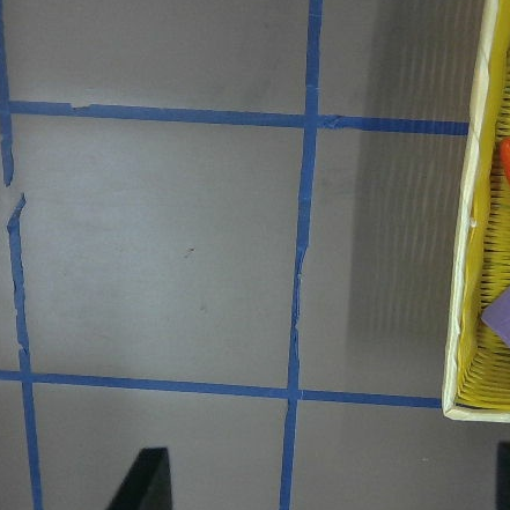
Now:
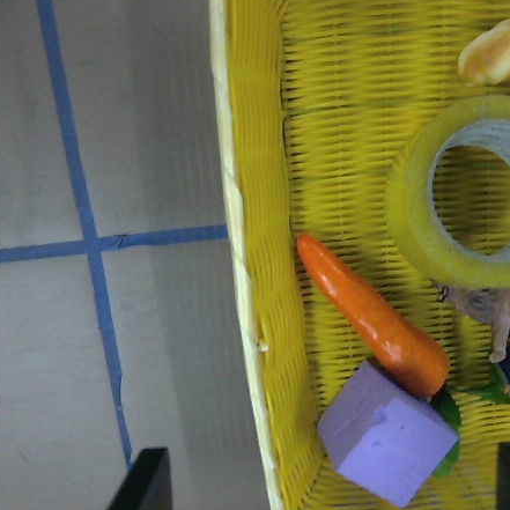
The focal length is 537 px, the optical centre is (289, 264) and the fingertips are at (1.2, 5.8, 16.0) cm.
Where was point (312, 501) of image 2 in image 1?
[471, 378]
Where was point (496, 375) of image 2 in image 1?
out of view
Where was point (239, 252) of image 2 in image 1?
[478, 130]
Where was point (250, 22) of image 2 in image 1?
out of view
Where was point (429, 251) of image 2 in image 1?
out of view
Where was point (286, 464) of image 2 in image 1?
[464, 335]
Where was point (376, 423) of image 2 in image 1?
out of view
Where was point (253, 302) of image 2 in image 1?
[475, 177]
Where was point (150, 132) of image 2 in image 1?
[388, 25]
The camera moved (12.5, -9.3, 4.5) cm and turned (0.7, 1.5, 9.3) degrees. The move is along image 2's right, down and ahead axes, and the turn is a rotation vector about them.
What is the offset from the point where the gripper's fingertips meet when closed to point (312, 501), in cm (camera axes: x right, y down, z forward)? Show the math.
Match in image 1: (471, 378)
Lens distortion: small
Corrected for the turn = (471, 378) rotated by (-0.7, -1.5, -9.3) degrees = (472, 354)
Parallax in x = 472 - 312 = 160 px
Pixels from centre = 472 - 289 = 183 px
Depth = (focal length * move right - pixels from centre * move ahead) / parallax = (537 * 12.5 - 183 * 4.5) / 160 = (6712.5 - 823.5) / 160 = 5889 / 160 = 36.8 cm
Right of the camera = (x - centre x) * depth / focal length = (312 - 289) * 36.8 / 537 = 1.6 cm
Down from the camera = (y - centre y) * depth / focal length = (501 - 264) * 36.8 / 537 = 16.2 cm
Offset = (right, down, depth) - fingertips = (1.6, 16.2, 36.8) - (1.2, 5.8, 16.0) = (0.4, 10.4, 20.8) cm
If I closed now, would that point be between the fingertips? no
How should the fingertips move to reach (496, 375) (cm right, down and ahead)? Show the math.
Match in image 1: out of view, so can't triangulate
Depth ≈ 37.9 cm
Right of the camera = (x - centre x) * depth / focal length = (496 - 289) * 37.9 / 537 = 14.6 cm
Down from the camera = (y - centre y) * depth / focal length = (375 - 264) * 37.9 / 537 = 7.8 cm
Offset = (right, down, depth) - fingertips = (14.6, 7.8, 37.9) - (1.2, 5.8, 16.0) = (13.4, 2.0, 21.9) cm
If I closed now, would that point be between the fingertips? no
